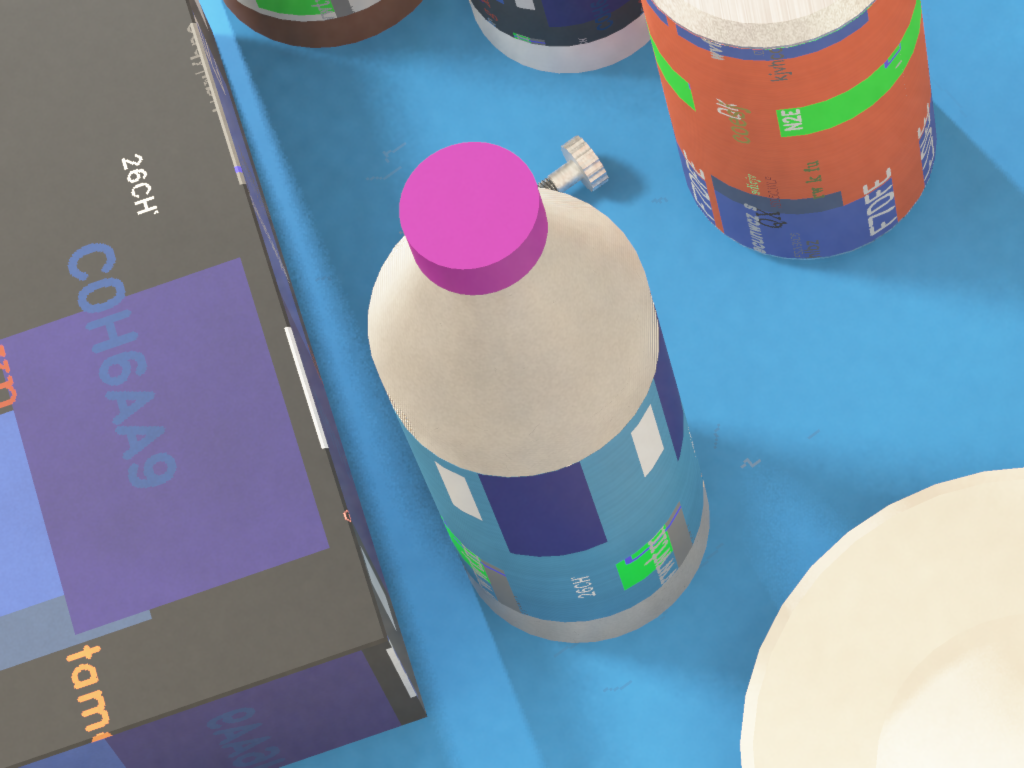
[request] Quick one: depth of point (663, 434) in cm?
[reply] I'd say 94.0 centimeters.
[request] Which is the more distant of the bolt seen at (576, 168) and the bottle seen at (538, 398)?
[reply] The bolt is more distant.
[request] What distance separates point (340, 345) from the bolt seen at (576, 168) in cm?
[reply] Roughly 7.6 centimeters.
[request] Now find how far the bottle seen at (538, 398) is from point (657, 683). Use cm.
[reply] Somewhere around 13.8 centimeters.
